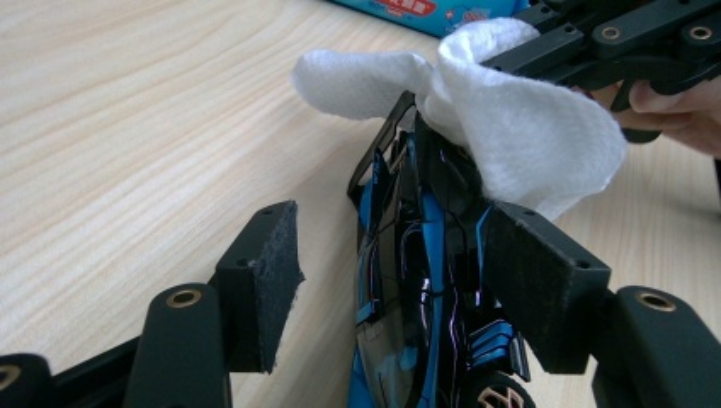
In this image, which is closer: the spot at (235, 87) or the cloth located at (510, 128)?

cloth located at (510, 128)

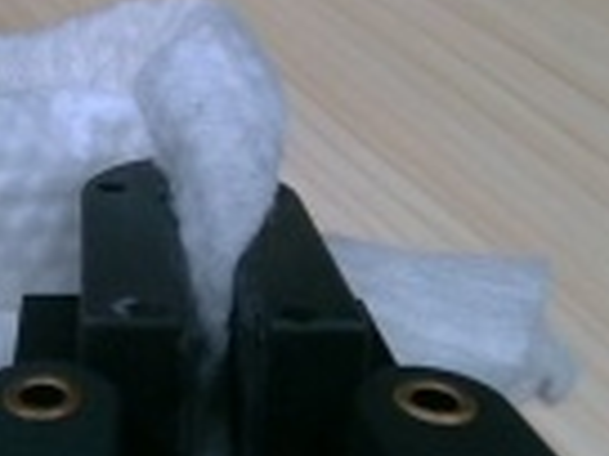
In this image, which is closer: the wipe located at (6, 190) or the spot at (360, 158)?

wipe located at (6, 190)

